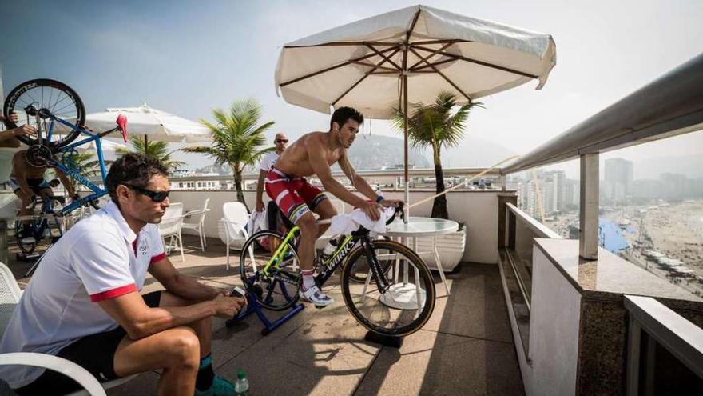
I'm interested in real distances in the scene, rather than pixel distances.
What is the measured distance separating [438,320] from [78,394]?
104 inches

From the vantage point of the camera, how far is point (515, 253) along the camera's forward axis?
148 inches

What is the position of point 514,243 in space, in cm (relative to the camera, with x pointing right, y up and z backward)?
(232, -65, -413)

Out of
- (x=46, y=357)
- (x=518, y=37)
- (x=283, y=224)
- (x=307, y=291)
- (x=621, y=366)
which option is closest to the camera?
(x=621, y=366)

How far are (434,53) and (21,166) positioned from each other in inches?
281

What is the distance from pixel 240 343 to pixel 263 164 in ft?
9.08

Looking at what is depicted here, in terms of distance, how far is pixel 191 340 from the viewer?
1.44 metres

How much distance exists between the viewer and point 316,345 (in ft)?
8.23

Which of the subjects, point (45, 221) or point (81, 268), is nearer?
point (81, 268)

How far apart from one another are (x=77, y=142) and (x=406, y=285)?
18.5 ft

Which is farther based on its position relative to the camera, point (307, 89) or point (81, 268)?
point (307, 89)

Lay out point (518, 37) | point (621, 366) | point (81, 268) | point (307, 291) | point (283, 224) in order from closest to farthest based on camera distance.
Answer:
point (621, 366), point (81, 268), point (518, 37), point (307, 291), point (283, 224)

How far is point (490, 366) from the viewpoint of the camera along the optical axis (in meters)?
2.15

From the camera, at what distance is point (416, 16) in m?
2.16

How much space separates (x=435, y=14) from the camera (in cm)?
218

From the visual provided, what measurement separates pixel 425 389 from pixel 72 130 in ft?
20.3

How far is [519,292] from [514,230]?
1.67 m

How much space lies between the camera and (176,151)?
33.4ft

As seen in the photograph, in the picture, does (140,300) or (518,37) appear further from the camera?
(518,37)

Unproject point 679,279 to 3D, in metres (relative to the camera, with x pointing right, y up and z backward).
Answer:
(0.89, -0.22, -0.78)

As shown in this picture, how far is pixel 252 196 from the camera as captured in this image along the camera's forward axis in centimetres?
679

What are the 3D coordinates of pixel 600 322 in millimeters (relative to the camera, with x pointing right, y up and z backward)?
(728, -362, -847)

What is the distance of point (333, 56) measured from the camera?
3453 millimetres
